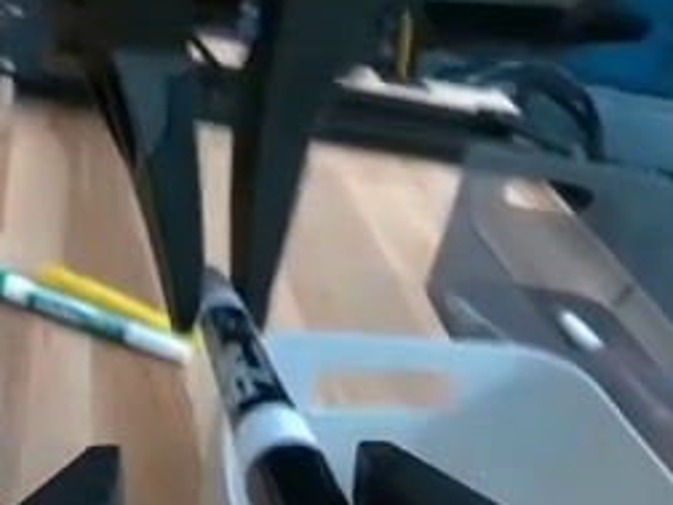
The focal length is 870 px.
lens-to-point (x=97, y=41) distance ... 17 centimetres
point (x=647, y=380) z distance from camera ... 34 centimetres
point (x=279, y=150) distance from point (x=380, y=150) ... 49 centimetres
distance from point (x=647, y=380) to point (x=97, y=41) ... 25 centimetres
